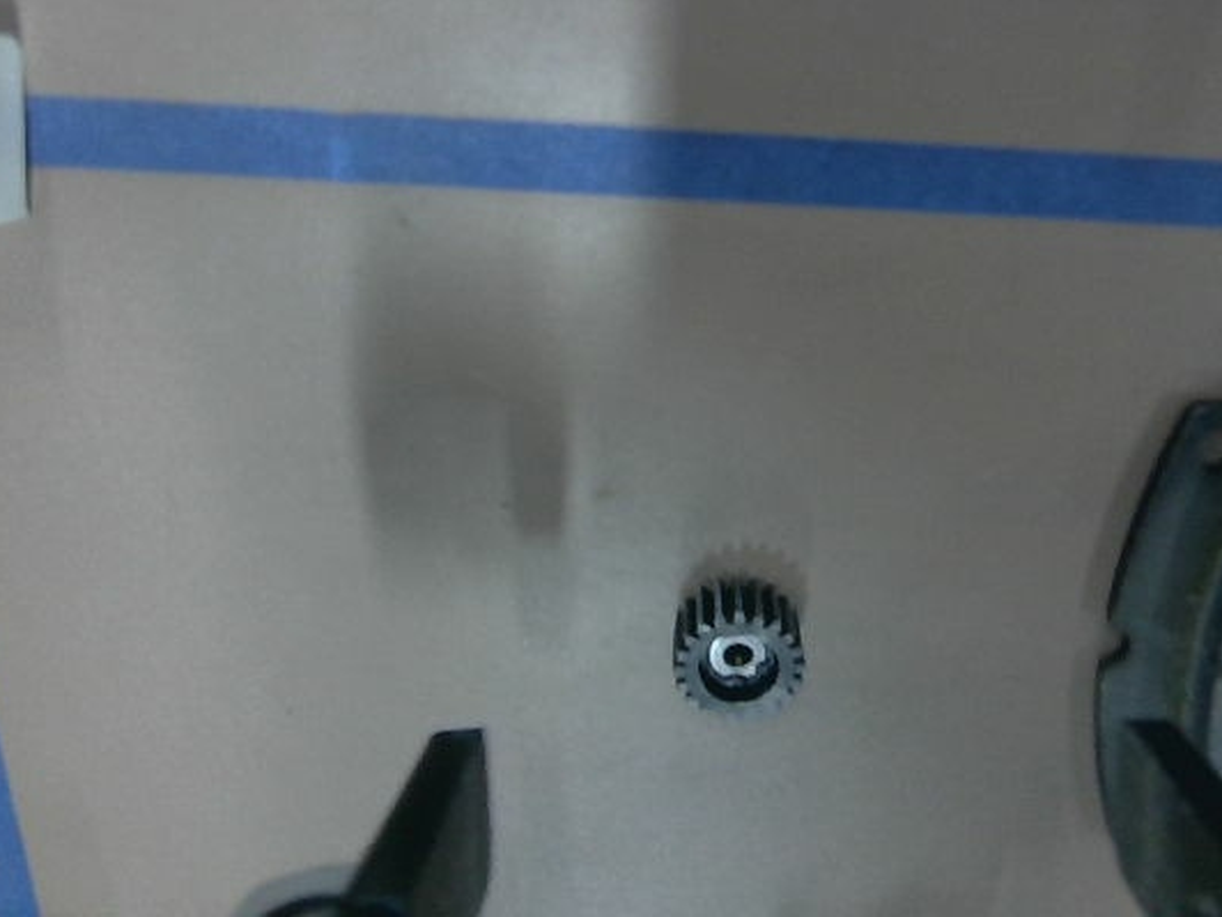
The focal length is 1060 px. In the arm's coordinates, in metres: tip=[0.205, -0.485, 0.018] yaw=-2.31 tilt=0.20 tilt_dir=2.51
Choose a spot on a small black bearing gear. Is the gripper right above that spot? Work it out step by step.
Small black bearing gear: at (736, 642)
Where the gripper would land: (787, 689)
Error right in the image ≈ -0.008 m
Error up in the image ≈ 0.007 m
Image right, in the arm's axes = (cos(yaw), sin(yaw)) = (cos(-2.31), sin(-2.31)) = (-0.674, -0.739)
Image up, in the arm's axes = (-sin(yaw), cos(yaw)) = (0.739, -0.674)
Move = error right * image right + error up * image up = -0.008 * (-0.674, -0.739) + 0.007 * (0.739, -0.674) = (0.011, 0.001) m
Goal = tip + move = (0.205, -0.485) + (0.011, 0.001) = (0.216, -0.484) m
Length of the move = sqrt(0.011^2 + 0.001^2) = 0.011 m
Lined up (within 0.02 m)? 0.011 < 0.02, so yes
